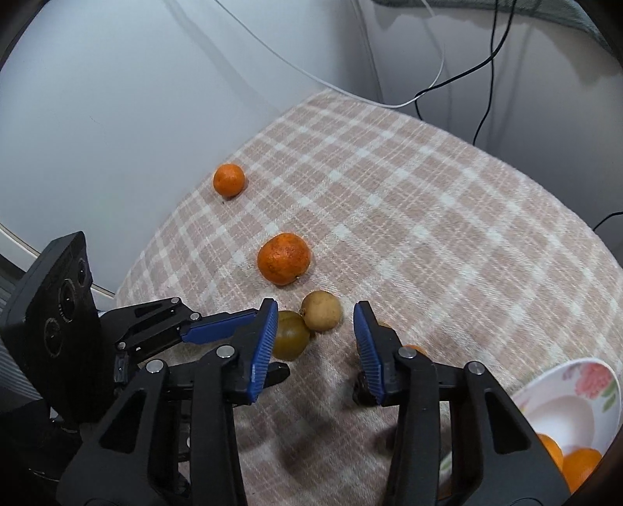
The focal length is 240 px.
[request] Work out how far the surface at (x=458, y=323) is from the camera's viewpoint.
A. 0.280m
B. 0.131m
[reply] B. 0.131m
[request] What distance is the surface at (x=363, y=444) from the camera at?
A. 0.112m
B. 0.229m
[reply] A. 0.112m
[request] Looking at this photo, would you say the surface at (x=457, y=127) is nearer to the camera than the surface at (x=507, y=195)?
A. No
B. Yes
[reply] A. No
[request] Where along the depth axis is the surface at (x=231, y=250), counting from the camera?
A. 0.323m
B. 0.222m
C. 0.152m
D. 0.471m
[reply] B. 0.222m
[request] The surface at (x=470, y=149) is less than 0.074m from camera, true?
A. No
B. Yes
[reply] A. No
[request] In this picture, how far from the camera is the surface at (x=446, y=203)?
A. 0.102m
B. 0.171m
[reply] B. 0.171m
